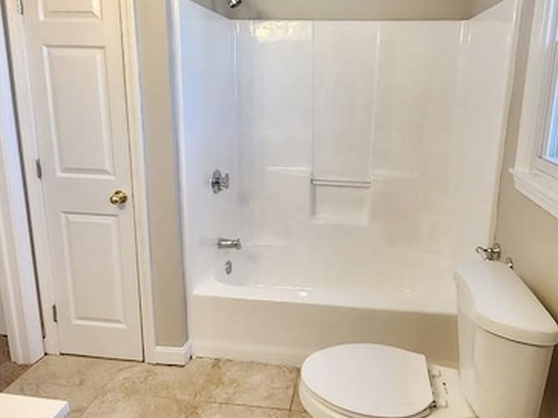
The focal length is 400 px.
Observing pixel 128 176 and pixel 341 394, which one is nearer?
pixel 341 394

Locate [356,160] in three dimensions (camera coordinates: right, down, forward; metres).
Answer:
(0.49, -0.33, 2.48)

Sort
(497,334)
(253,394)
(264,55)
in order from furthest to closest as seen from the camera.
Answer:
1. (264,55)
2. (253,394)
3. (497,334)

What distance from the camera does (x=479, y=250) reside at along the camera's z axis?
1739mm

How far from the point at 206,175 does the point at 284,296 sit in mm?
738

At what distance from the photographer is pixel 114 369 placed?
2166 mm

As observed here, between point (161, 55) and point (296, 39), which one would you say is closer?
point (161, 55)

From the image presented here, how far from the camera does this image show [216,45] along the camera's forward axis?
84.6 inches

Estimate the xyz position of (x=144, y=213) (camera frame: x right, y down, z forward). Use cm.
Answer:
(-61, 0, 193)

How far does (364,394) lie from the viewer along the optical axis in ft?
4.55

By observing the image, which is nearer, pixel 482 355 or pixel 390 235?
pixel 482 355

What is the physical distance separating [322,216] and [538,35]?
1.63m

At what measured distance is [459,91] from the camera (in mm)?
2219

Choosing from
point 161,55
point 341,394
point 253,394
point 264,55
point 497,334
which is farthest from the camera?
point 264,55

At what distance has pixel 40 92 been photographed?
1.81 metres

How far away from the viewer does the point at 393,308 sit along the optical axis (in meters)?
1.93

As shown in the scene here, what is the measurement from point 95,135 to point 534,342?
1819mm

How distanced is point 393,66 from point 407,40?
0.55 ft

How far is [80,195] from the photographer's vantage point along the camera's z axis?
6.39 feet

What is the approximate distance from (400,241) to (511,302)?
136 centimetres

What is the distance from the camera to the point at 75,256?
2064 millimetres

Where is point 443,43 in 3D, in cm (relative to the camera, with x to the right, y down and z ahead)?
(97, -97, 217)

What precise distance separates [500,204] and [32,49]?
2.16 m
